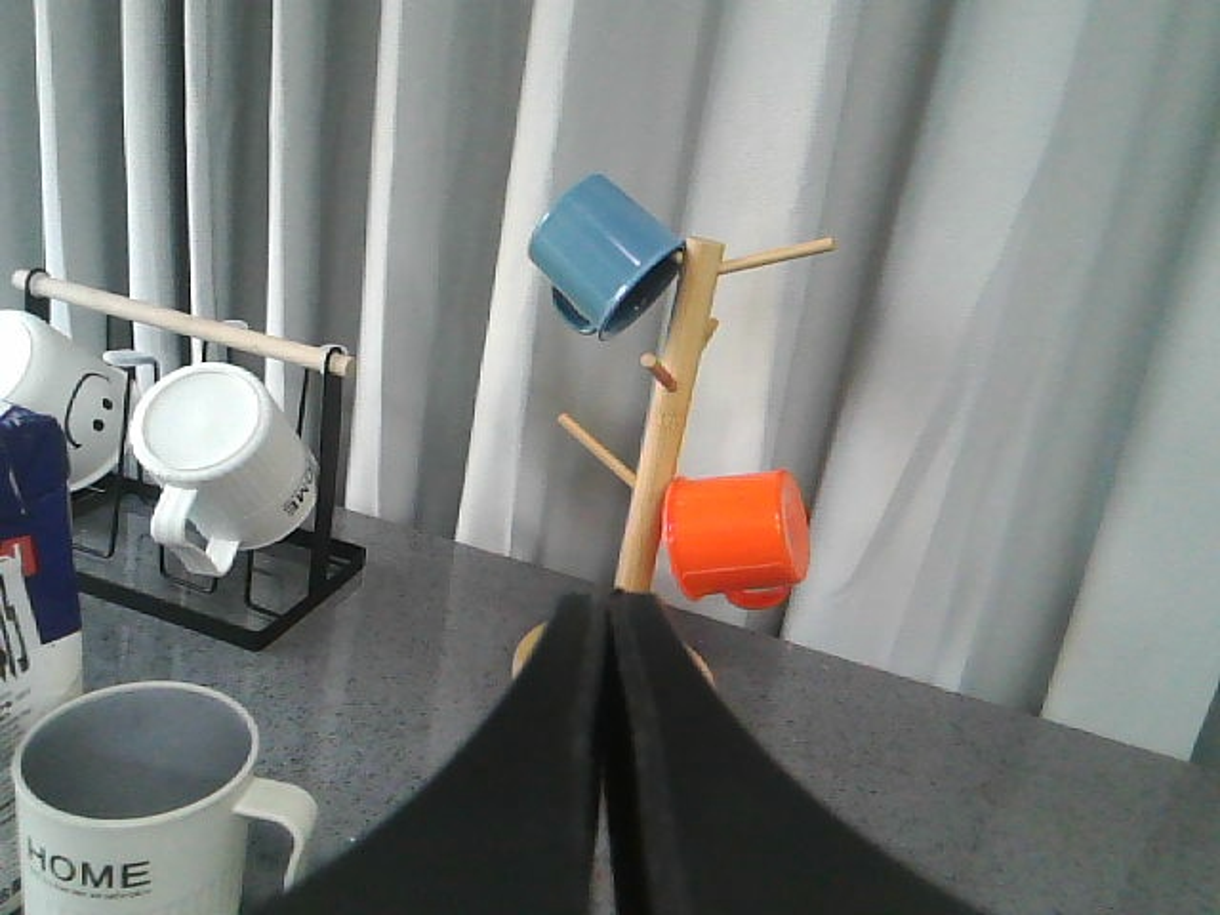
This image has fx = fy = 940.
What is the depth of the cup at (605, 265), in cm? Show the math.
True span ≈ 8.0 cm
Edge pixels: (545, 214), (651, 304)
Apparent span = sqrt((651 - 545)^2 + (304 - 214)^2) = 139 px
Distance = focal length * true span / apparent span = 940 * 8.0 / 139 = 54.1 cm
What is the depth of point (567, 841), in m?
0.064
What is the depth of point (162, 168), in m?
0.745
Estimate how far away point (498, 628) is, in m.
0.653
